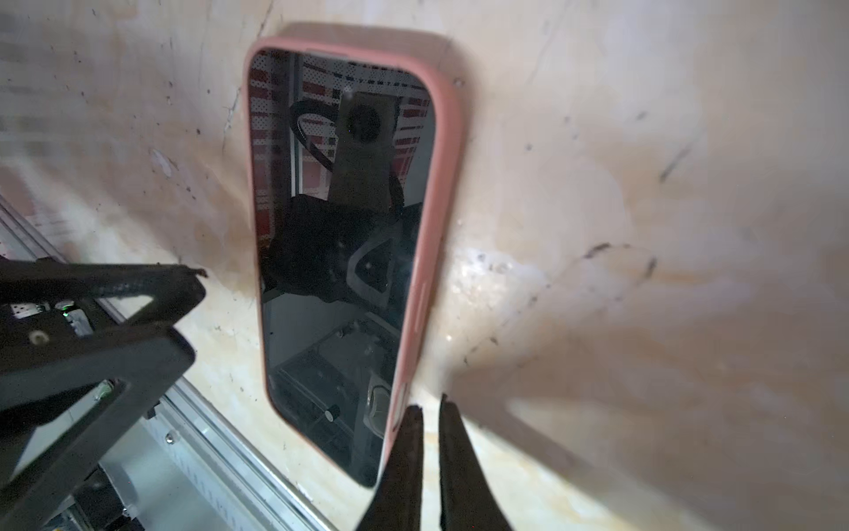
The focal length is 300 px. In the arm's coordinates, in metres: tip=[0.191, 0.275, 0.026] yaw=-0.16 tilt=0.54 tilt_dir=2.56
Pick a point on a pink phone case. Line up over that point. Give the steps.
Pink phone case: pixel (443, 98)
Going straight down, the gripper lands at: (443, 404)
Offset right in the image ≈ 0.006 m
Offset up in the image ≈ 0.088 m
Image right, in the arm's axes = (cos(yaw), sin(yaw)) = (cos(-0.16), sin(-0.16)) = (0.987, -0.159)
Image up, in the arm's axes = (-sin(yaw), cos(yaw)) = (0.159, 0.987)
Move = offset right * image right + offset up * image up = 0.006 * (0.987, -0.159) + 0.088 * (0.159, 0.987) = (0.020, 0.086) m
New position = tip + move = (0.191, 0.275) + (0.020, 0.086) = (0.211, 0.361) m
Distance to move = sqrt(0.020^2 + 0.086^2) = 0.088 m
Lined up already (within 0.02 m)? 0.088 >= 0.02, so no
